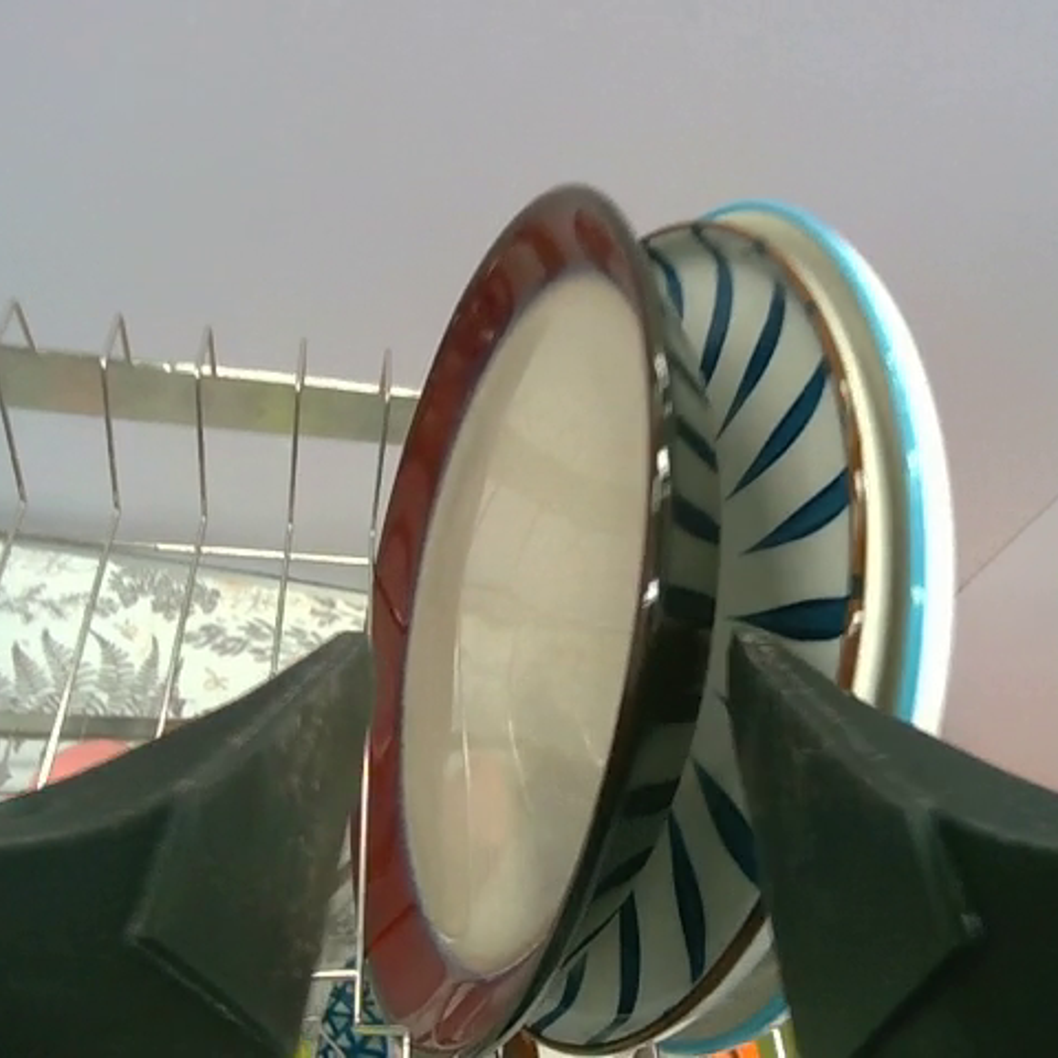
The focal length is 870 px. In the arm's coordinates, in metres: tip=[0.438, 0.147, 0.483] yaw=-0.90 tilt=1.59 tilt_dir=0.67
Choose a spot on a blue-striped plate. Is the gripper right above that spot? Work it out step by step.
Blue-striped plate: at (677, 935)
Where the gripper would land: (465, 859)
Offset right in the image: about 0.034 m
Offset up in the image: about -0.032 m
Image right, in the arm's axes = (cos(yaw), sin(yaw)) = (cos(-0.90), sin(-0.90)) = (0.622, -0.783)
Image up, in the arm's axes = (-sin(yaw), cos(yaw)) = (0.783, 0.622)
Move = offset right * image right + offset up * image up = 0.034 * (0.622, -0.783) + (-0.032) * (0.783, 0.622) = (-0.004, -0.047) m
New position = tip + move = (0.438, 0.147) + (-0.004, -0.047) = (0.434, 0.100) m
Length of the move = sqrt((-0.004)^2 + (-0.047)^2) = 0.047 m
Lined up (within 0.02 m)? 0.047 >= 0.02, so no
